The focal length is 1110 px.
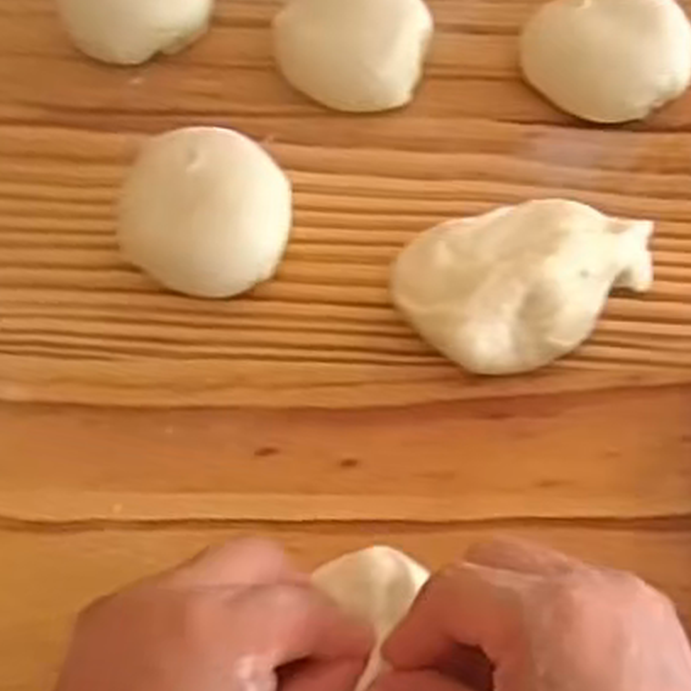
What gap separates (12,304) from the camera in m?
0.44

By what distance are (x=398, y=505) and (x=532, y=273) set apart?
9.6 centimetres

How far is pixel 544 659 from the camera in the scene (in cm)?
28.7

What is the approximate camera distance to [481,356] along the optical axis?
403 millimetres

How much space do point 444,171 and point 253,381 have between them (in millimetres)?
121

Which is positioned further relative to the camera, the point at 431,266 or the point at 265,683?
the point at 431,266

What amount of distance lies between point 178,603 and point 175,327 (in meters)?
0.16

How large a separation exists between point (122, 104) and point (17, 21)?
7.0 centimetres

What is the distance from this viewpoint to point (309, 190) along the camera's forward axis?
17.81 inches

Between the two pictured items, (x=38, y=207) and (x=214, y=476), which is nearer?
(x=214, y=476)

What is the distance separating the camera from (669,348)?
1.375ft

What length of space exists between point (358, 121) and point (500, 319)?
0.12 m

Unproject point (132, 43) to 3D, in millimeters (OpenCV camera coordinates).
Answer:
(-93, -132, 477)

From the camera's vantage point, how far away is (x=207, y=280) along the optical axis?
42.5 cm

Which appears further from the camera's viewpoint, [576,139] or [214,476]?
[576,139]

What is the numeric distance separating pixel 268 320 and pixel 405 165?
91 mm

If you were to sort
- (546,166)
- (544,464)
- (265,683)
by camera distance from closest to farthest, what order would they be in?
(265,683) → (544,464) → (546,166)

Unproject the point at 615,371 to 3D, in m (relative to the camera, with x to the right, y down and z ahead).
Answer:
(0.101, 0.010, 0.417)

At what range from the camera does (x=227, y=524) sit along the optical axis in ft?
1.31

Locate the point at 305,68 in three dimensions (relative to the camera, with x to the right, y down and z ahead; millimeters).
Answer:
(-17, -117, 463)

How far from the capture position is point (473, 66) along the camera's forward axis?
47.5 cm

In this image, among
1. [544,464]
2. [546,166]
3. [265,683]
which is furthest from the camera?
[546,166]

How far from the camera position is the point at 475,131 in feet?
1.53
